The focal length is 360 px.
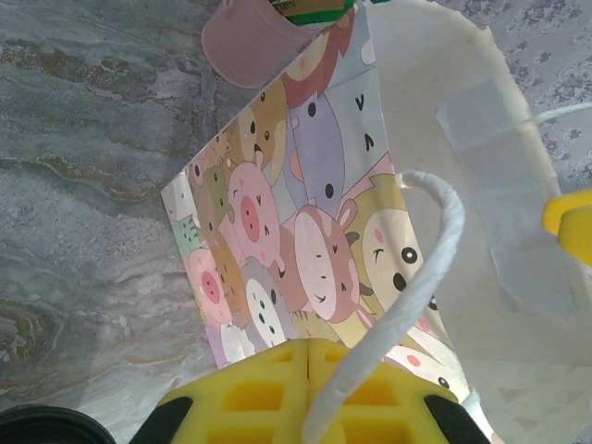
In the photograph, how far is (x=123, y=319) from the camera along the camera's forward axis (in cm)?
29.9

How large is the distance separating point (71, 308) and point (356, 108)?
0.880 ft

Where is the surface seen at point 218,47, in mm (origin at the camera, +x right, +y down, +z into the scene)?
(-89, -190, 392)

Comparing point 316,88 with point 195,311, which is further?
point 195,311

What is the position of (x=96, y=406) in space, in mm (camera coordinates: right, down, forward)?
(-156, 141, 274)

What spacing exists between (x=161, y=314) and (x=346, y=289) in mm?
224

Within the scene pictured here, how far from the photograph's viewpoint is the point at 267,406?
70mm

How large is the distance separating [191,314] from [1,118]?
0.719ft

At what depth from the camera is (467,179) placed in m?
0.246

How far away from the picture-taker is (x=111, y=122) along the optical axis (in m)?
0.328

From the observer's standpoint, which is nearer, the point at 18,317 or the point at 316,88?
the point at 316,88

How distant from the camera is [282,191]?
7.13 inches

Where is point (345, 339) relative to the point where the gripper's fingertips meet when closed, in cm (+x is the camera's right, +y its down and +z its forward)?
(1.9, 1.7, 6.9)

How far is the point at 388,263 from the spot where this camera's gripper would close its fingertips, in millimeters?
52

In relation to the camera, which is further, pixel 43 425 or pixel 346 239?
pixel 43 425

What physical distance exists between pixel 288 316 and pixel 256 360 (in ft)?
0.417

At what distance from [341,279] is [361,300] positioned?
0.042ft

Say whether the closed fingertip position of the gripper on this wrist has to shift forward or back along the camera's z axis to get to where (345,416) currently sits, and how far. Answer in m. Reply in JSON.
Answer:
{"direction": "back", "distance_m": 0.036}

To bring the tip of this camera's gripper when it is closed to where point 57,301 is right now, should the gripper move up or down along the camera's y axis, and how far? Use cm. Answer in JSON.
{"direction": "down", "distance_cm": 2.5}

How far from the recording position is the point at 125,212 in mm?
319

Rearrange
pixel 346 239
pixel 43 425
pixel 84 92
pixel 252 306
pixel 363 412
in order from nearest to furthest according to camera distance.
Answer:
pixel 363 412 < pixel 346 239 < pixel 43 425 < pixel 252 306 < pixel 84 92

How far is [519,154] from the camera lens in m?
0.221

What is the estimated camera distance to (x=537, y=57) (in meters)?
0.506

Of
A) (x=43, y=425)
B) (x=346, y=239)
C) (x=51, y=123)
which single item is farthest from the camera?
(x=51, y=123)

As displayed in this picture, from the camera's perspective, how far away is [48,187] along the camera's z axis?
11.32 inches

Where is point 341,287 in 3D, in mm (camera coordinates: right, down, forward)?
(18, 28, 156)

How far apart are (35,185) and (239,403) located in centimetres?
29.7
